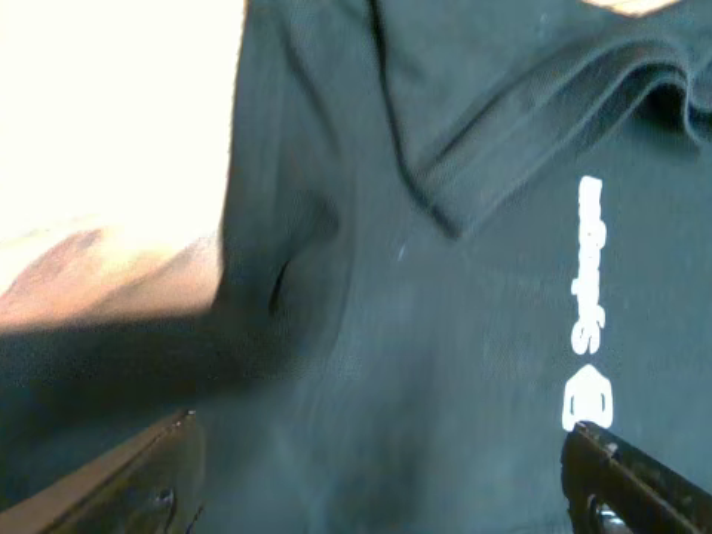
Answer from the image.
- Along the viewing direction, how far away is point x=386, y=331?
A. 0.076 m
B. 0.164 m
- B.
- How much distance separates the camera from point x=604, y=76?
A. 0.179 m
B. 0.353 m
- A.
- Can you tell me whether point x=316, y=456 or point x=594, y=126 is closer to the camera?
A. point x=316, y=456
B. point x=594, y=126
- A.
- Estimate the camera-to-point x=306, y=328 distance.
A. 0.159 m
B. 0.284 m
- A.
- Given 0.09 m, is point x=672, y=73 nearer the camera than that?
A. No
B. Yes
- A.
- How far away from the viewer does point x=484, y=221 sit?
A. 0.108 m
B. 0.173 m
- B.
